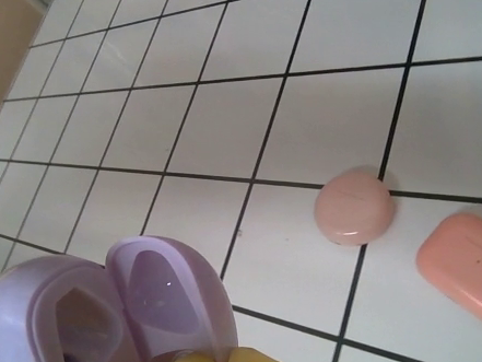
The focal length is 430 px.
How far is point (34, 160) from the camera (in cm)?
55.5
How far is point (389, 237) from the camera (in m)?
0.272
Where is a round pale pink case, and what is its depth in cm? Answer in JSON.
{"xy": [353, 211], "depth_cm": 27.1}
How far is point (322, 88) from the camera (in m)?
0.344
